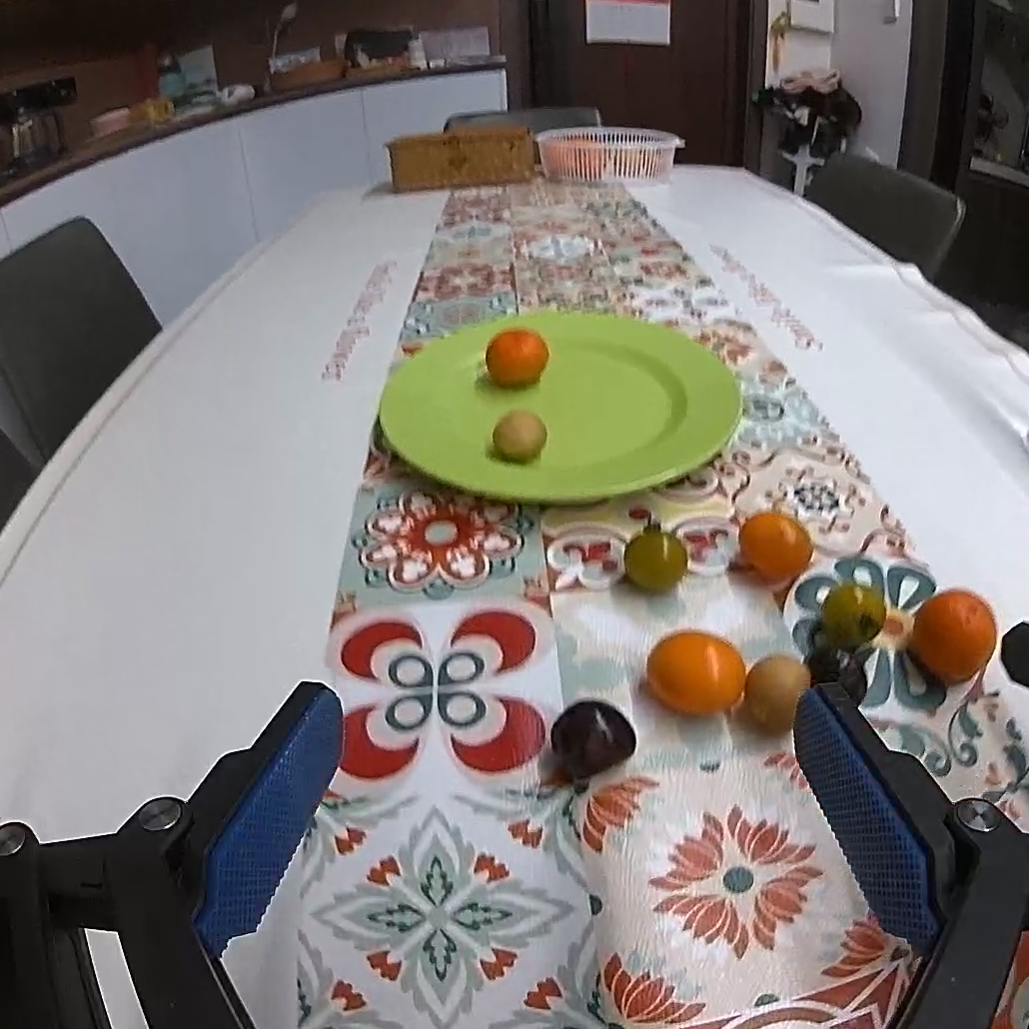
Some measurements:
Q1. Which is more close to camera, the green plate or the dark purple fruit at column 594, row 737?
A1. dark purple fruit

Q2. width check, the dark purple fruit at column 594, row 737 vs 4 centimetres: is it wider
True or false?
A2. false

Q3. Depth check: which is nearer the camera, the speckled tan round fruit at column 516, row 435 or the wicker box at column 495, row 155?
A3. speckled tan round fruit

